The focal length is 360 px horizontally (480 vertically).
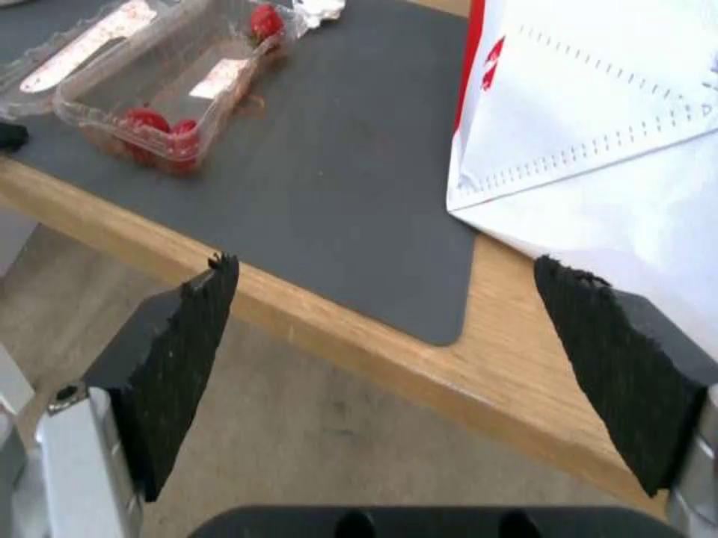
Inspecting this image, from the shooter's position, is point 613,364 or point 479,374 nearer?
point 613,364

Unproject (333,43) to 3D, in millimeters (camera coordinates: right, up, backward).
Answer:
(-28, 183, -388)

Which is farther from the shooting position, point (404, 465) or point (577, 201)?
point (404, 465)

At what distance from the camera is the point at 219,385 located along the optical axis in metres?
0.990

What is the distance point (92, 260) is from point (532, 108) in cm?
134.2

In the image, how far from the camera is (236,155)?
0.270 metres

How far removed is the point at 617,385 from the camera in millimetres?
89

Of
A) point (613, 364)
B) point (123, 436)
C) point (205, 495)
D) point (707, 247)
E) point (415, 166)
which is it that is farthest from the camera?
point (205, 495)

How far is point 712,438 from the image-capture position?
0.069m

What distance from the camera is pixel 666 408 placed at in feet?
0.249

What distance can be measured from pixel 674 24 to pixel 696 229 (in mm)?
74

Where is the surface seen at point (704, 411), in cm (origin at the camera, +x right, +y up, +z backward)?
(6.7, -2.1, -7.0)

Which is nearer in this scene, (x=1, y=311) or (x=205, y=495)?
(x=205, y=495)

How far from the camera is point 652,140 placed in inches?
6.57

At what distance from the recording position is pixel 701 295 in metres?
0.186

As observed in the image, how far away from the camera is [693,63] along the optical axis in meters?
0.150

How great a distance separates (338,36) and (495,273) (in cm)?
27.8

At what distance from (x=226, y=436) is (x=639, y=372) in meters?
0.977

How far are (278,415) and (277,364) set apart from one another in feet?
0.388

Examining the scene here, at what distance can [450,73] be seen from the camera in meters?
0.379

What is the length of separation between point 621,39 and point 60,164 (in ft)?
1.097

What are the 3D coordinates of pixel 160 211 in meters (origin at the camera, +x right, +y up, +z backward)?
(-0.128, 0.028, -0.232)

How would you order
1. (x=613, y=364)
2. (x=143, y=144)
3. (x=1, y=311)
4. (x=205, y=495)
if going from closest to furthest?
(x=613, y=364)
(x=143, y=144)
(x=205, y=495)
(x=1, y=311)
